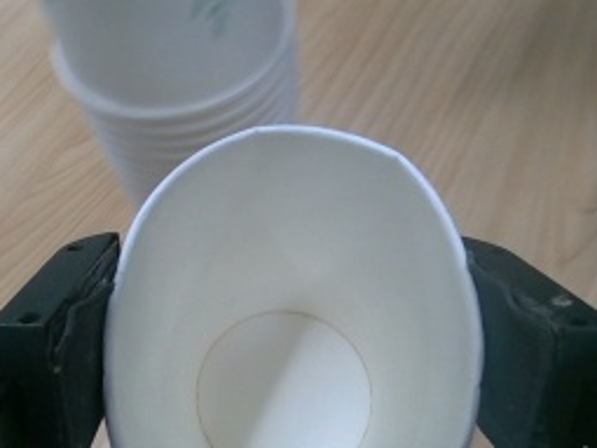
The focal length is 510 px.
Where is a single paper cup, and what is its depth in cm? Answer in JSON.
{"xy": [291, 371], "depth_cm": 13.7}
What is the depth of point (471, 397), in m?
0.083
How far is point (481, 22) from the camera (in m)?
0.275
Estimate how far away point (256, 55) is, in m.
0.136
